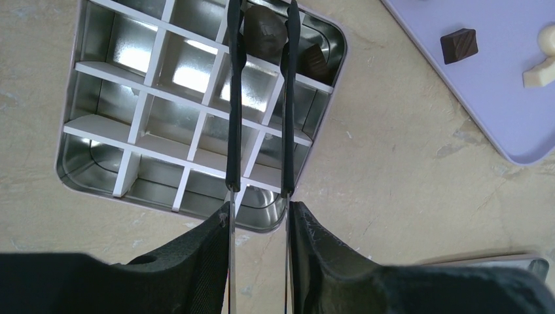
For someone facing the lens head-on, which arm, left or right, would have to reach across their body to touch the lilac tray near (511, 109)?

right

As the camera sees it, are both 'the gripper isn't left of the white grid' and 'the white grid isn't right of the gripper' true?

yes

Is the pixel column number of the lilac tray near (511, 109) lower than that of the image's centre column?

no

